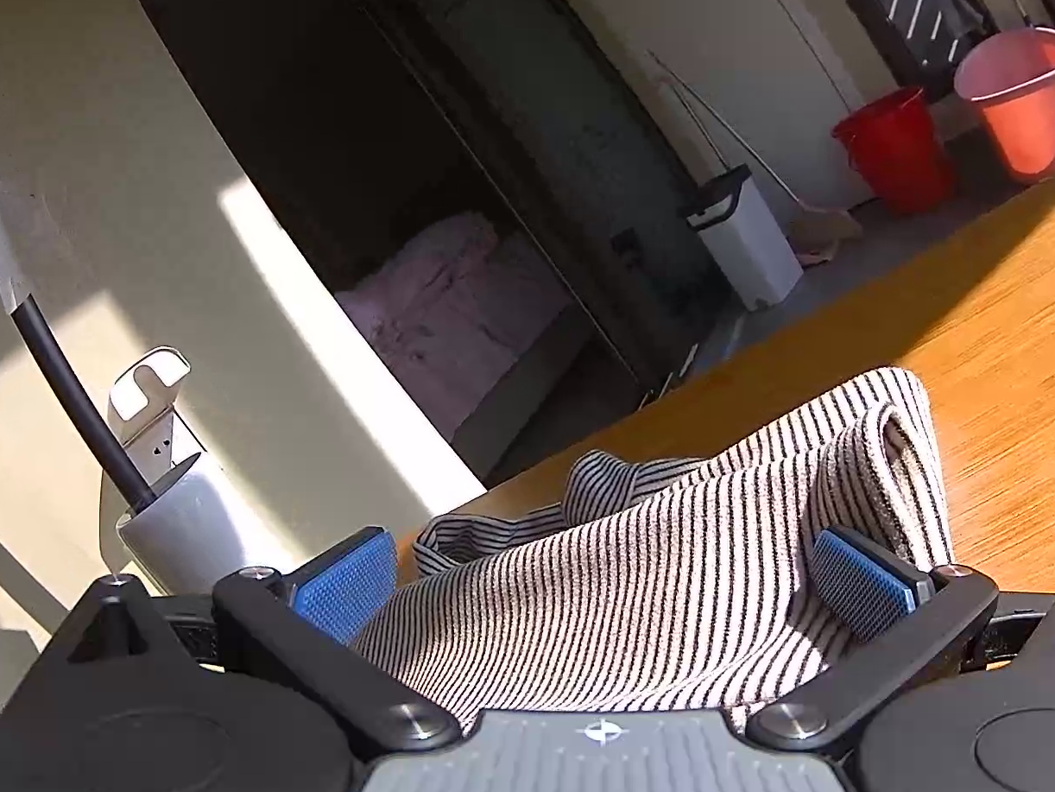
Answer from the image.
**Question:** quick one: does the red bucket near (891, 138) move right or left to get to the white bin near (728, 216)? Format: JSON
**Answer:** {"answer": "left"}

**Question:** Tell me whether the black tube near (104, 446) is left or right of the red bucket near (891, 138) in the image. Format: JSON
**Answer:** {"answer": "left"}

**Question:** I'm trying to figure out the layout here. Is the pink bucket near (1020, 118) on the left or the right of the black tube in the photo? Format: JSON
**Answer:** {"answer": "right"}

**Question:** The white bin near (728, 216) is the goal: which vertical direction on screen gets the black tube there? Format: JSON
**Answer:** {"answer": "up"}

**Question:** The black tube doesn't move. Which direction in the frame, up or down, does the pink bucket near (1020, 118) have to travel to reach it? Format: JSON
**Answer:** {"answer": "down"}

